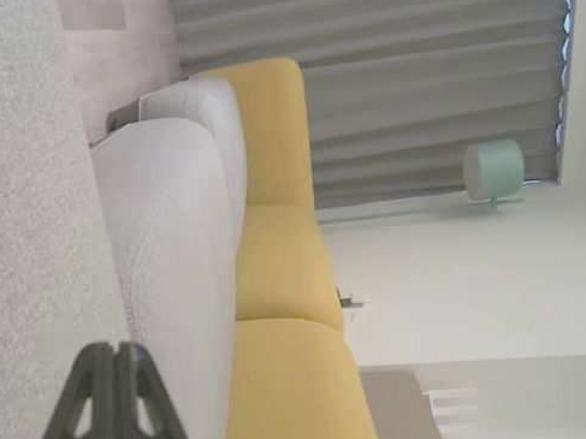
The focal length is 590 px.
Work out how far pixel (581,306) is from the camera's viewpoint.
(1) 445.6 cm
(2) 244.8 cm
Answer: (2)
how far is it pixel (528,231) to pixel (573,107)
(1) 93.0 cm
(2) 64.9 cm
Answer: (1)
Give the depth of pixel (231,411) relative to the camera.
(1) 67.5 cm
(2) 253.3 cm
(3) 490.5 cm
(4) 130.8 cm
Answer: (4)
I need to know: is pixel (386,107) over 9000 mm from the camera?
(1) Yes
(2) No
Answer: (2)
